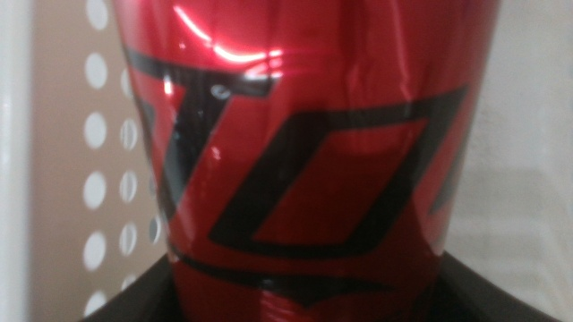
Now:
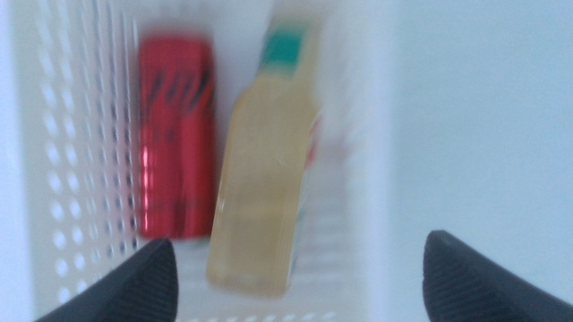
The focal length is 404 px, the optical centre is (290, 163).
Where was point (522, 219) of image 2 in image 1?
out of view
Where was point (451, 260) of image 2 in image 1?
on the gripper
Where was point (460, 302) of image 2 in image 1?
on the gripper
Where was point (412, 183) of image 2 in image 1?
out of view
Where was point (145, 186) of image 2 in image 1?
moved
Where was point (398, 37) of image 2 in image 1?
out of view
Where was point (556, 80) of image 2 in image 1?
out of view
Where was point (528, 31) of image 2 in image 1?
out of view
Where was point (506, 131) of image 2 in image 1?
out of view
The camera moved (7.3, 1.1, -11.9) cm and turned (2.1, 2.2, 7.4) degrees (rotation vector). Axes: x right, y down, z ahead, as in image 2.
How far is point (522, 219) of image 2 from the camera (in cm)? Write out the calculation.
In image 1: out of view, so can't triangulate
Depth by eye ≈ 31.1 cm
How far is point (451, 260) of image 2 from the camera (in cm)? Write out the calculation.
In image 1: it moves with the camera, so can't triangulate
Depth by eye ≈ 10.0 cm
